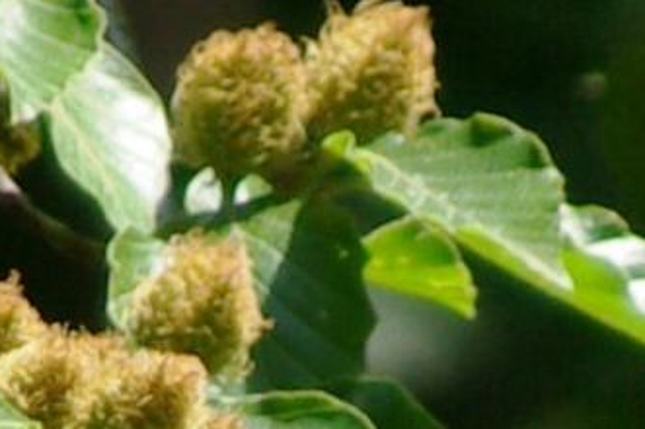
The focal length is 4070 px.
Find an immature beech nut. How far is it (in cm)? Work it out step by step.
Position in the image: (240, 102)
Endpoints: (223, 176), (264, 24)
Apparent size = √((264 − 223)² + (176 − 24)²) = 157 px
Real size ≈ 2.4 cm
Distance = focal length × real size ÷ apparent size = 4070 × 2.4 ÷ 157 = 62.2 cm
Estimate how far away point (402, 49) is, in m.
0.62
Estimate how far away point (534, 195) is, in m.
0.62
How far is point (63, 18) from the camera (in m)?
0.61
